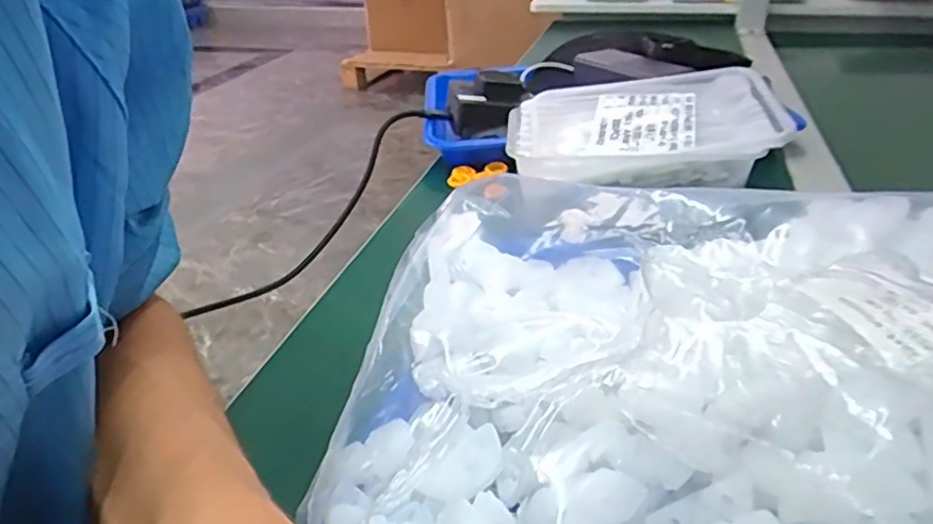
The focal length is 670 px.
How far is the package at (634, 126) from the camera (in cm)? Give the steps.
Opposite edges: (507, 153), (792, 117)
Physical span ≈ 20.3 cm
Span in pixels = √((792 - 507)² + (153 - 117)²) = 287 px
Distance = focal length · physical span / span in pixels = 670 · 20.3 / 287 = 47.4 cm
